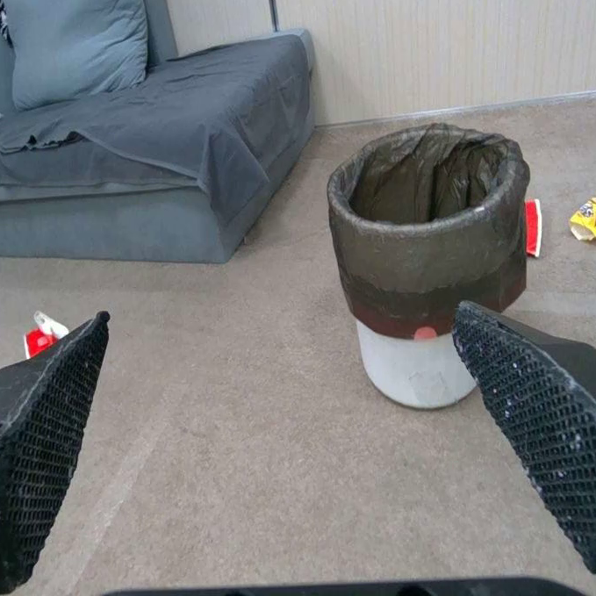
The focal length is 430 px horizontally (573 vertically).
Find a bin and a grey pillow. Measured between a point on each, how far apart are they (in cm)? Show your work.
Bin: at (396, 190), depth ≈ 76.3 cm
Grey pillow: at (77, 17), depth ≈ 157.2 cm
Gap in the image plane ≈ 108.6 cm
Depth gap = 157.2 − 76.3 = 80.9 cm
Straight-line distance = √(gap in the image plane² + depth gap²) = √(108.6² + 80.9²) = 135.4 cm
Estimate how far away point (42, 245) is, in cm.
149.5
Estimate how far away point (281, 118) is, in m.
1.30
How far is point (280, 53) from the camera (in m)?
1.36
